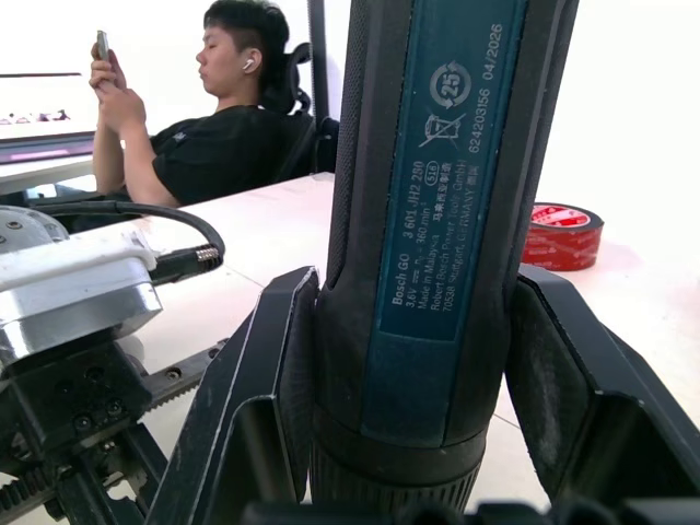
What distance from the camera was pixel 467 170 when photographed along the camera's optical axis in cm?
6.5

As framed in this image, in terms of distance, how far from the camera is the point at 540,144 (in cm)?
6.6

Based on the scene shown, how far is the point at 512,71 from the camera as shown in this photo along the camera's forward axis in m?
0.062

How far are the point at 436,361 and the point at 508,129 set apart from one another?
39mm

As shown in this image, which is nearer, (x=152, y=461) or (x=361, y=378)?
(x=361, y=378)

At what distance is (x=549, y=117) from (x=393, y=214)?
29mm

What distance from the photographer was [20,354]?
10.4cm

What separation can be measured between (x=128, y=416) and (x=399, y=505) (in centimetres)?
9.6

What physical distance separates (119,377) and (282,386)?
104 mm

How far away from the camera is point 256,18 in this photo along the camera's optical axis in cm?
97.4

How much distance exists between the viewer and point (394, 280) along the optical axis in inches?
2.78

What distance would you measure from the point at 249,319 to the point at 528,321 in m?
0.047

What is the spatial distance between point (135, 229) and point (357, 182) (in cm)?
8.1

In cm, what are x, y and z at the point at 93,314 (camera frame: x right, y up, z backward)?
(-6.6, -1.4, -11.1)

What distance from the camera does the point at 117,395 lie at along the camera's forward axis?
0.137 m

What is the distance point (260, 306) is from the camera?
0.240ft

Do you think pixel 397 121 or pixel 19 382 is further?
pixel 19 382

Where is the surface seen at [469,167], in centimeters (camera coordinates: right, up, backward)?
(1.8, 1.4, -6.4)

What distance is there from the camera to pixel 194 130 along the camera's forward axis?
3.204ft

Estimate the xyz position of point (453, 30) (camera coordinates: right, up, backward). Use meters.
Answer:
(0.015, 0.033, -0.060)

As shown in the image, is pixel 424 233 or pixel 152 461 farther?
pixel 152 461
